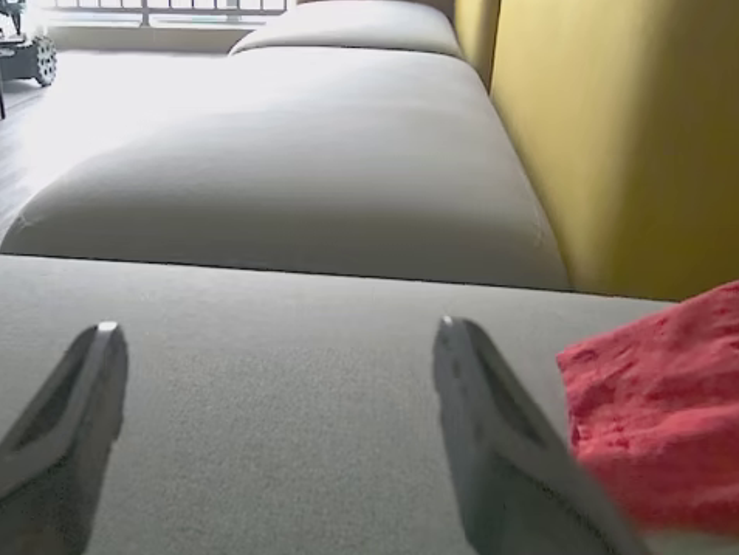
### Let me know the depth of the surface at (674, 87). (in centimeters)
62.6

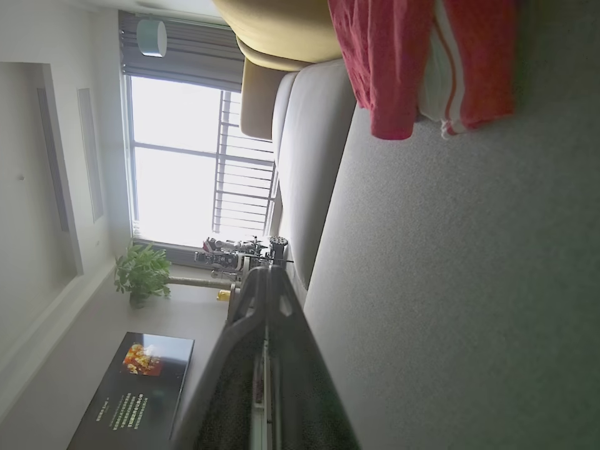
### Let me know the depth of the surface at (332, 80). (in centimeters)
65.9

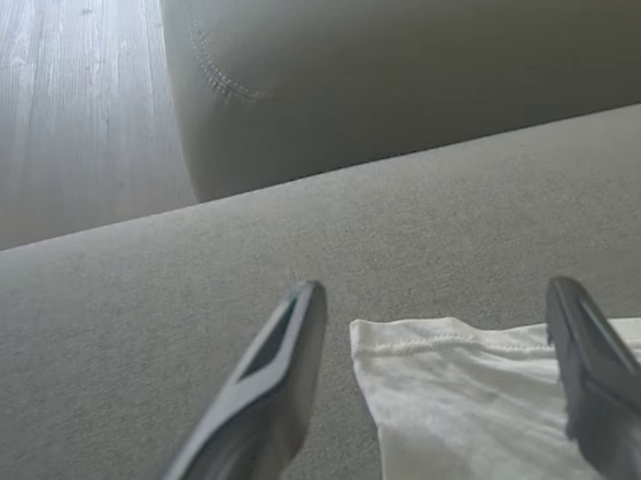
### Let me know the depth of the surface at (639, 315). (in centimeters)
22.9

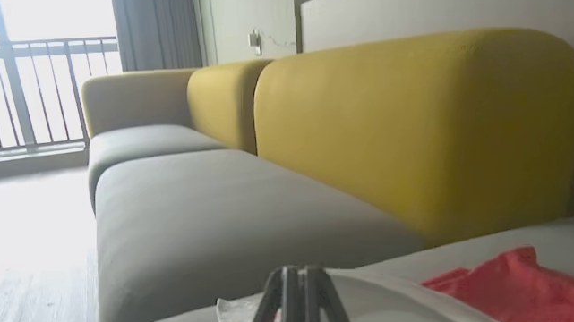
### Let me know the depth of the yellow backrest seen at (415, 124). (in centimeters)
85.8

